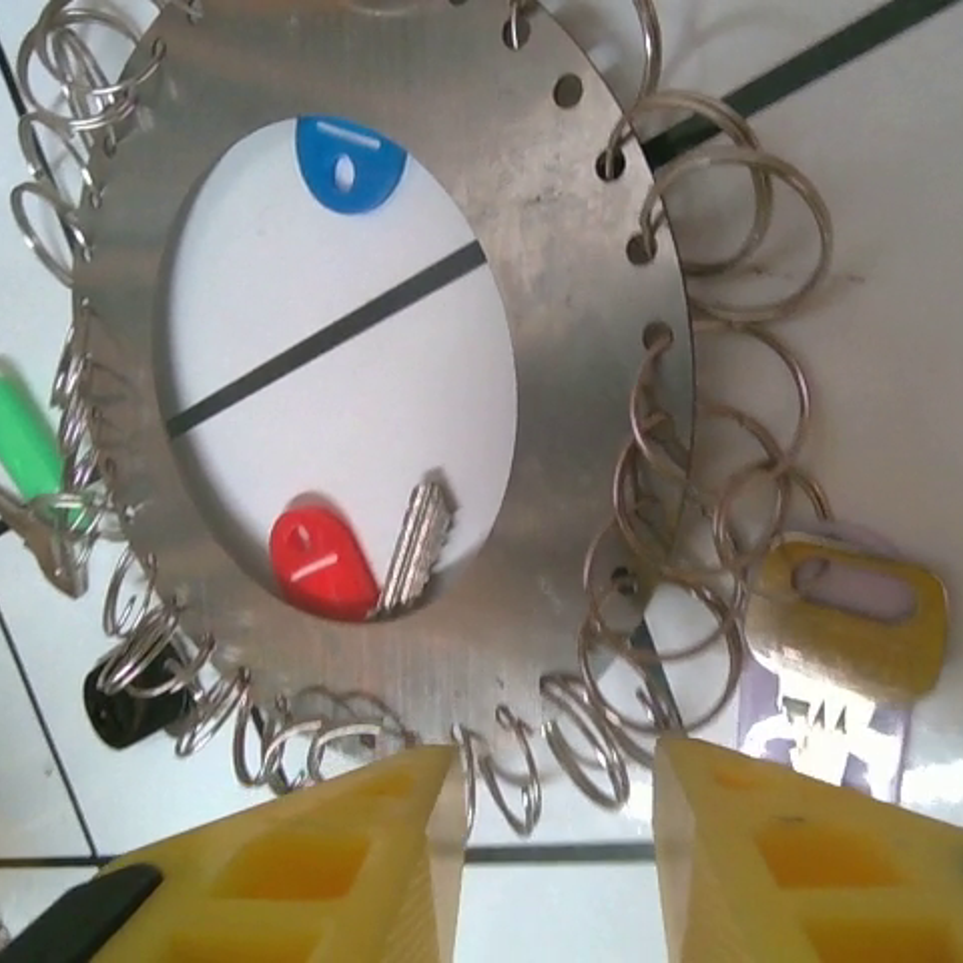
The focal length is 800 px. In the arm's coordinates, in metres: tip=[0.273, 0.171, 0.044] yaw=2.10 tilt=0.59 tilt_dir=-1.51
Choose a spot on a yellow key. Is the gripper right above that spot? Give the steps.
Yellow key: at (847, 612)
Where the gripper would land: (670, 674)
Gap right in the picture ≈ 0.025 m
Gap up in the picture ≈ 0.015 m
Picture right, in the arm's axes = (cos(yaw), sin(yaw)) = (cos(2.10), sin(2.10)) = (-0.505, 0.863)
Picture up, in the arm's axes = (-sin(yaw), cos(yaw)) = (-0.863, -0.505)
Move = gap right · picture right + gap up · picture up = 0.025 · (-0.505, 0.863) + 0.015 · (-0.863, -0.505) = (-0.026, 0.014) m
Goal = tip + move = (0.273, 0.171) + (-0.026, 0.014) = (0.247, 0.185) m
Length of the move = √((-0.026)² + 0.014²) = 0.030 m
Lined up (within 0.02 m)? 0.030 ≥ 0.02, so no
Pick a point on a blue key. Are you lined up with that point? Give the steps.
Blue key: at (346, 161)
Where the gripper would land: (670, 674)
Gap right in the picture ≈ -0.056 m
Gap up in the picture ≈ 0.079 m
Picture right, in the arm's axes = (cos(yaw), sin(yaw)) = (cos(2.10), sin(2.10)) = (-0.505, 0.863)
Picture up, in the arm's axes = (-sin(yaw), cos(yaw)) = (-0.863, -0.505)
Move = gap right · picture right + gap up · picture up = -0.056 · (-0.505, 0.863) + 0.079 · (-0.863, -0.505) = (-0.040, -0.088) m
Goal = tip + move = (0.273, 0.171) + (-0.040, -0.088) = (0.233, 0.083) m
Length of the move = √((-0.040)² + (-0.088)²) = 0.097 m
Lined up (within 0.02 m)? 0.097 ≥ 0.02, so no
